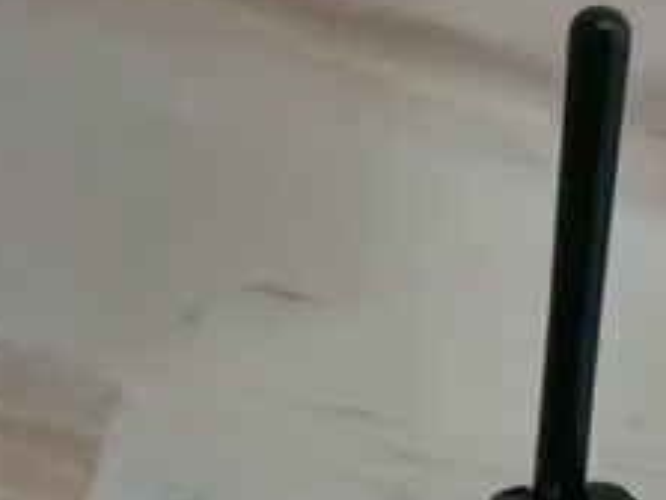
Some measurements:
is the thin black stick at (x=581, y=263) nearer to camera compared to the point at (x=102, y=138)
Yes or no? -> Yes
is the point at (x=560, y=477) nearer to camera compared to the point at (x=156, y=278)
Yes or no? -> Yes
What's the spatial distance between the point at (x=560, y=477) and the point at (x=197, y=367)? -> I get 6.5 cm.
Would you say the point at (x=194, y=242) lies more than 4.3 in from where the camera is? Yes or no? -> Yes
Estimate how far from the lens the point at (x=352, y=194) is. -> It's 14.4 cm away.
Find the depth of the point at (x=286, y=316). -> Looks like 14.9 cm.
